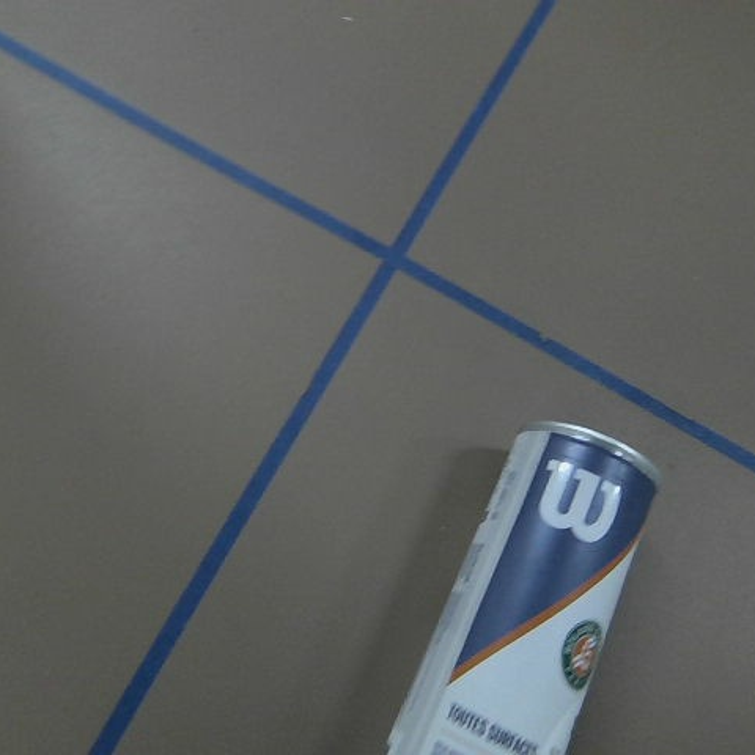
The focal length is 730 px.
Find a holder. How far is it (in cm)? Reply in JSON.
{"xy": [540, 615], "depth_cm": 32.7}
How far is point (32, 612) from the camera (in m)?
0.37
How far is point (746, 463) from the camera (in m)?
0.44
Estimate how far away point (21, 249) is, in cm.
42.4
